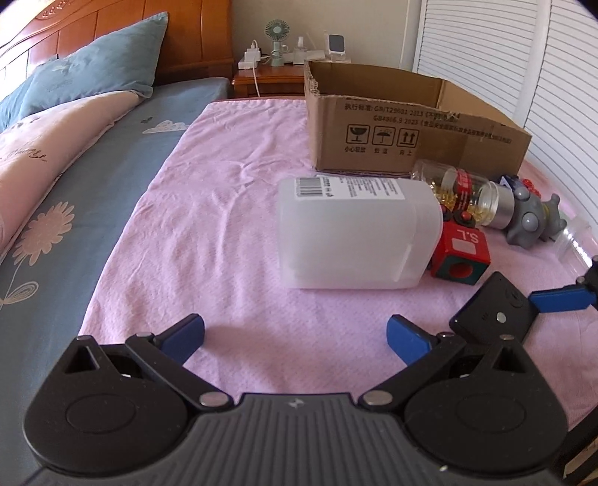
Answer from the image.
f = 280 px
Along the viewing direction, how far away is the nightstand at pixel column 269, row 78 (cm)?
78
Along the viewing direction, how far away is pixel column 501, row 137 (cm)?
21
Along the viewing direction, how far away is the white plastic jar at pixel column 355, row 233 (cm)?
13
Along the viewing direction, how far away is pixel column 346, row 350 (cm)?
14
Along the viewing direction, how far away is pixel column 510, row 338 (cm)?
8
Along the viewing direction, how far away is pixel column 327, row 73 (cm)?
38
